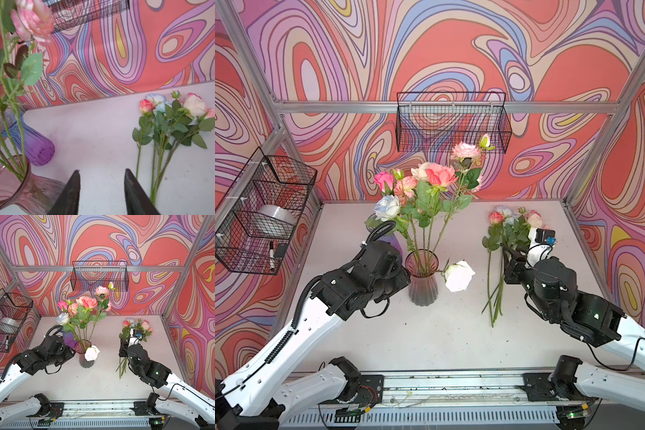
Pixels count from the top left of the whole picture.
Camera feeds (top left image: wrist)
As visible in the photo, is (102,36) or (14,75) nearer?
(14,75)

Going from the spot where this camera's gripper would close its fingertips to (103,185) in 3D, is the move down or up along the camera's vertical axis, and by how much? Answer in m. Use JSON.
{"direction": "down", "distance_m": 0.181}

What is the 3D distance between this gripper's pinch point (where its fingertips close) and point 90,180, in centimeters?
35.8

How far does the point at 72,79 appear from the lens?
0.673 m

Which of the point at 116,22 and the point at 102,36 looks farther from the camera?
the point at 102,36

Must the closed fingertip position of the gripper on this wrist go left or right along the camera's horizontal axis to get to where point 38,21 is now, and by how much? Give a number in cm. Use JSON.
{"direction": "left", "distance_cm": 8.0}

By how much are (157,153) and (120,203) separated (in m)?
0.183

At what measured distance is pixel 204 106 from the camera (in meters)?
0.413

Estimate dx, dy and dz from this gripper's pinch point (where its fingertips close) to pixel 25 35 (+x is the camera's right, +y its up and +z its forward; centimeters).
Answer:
(-9.7, 13.6, 5.3)

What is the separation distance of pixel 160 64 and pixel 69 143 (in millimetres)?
536

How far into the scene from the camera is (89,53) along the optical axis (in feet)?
1.883

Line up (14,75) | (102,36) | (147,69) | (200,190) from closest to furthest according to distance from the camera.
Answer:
(14,75), (200,190), (102,36), (147,69)

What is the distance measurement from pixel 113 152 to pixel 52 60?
1.716ft

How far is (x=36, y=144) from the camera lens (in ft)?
1.405

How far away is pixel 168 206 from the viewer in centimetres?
31.6

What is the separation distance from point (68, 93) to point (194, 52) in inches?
25.96

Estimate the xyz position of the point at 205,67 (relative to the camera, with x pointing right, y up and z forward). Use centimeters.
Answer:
(43.4, 16.8, 56.8)

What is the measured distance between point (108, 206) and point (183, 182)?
216 millimetres

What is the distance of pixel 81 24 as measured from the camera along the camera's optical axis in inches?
19.70

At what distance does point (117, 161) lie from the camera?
42.3 centimetres

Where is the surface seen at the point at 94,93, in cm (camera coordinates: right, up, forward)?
(-8.1, 7.7, 71.6)

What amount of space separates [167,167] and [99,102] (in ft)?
1.403

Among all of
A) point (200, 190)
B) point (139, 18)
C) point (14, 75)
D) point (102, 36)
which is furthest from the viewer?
point (102, 36)

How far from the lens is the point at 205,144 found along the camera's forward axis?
39.1 cm

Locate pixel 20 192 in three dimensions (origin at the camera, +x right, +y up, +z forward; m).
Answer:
(-0.163, -0.148, 0.213)

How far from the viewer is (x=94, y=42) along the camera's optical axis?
540 millimetres

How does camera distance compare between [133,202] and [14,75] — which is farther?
[14,75]
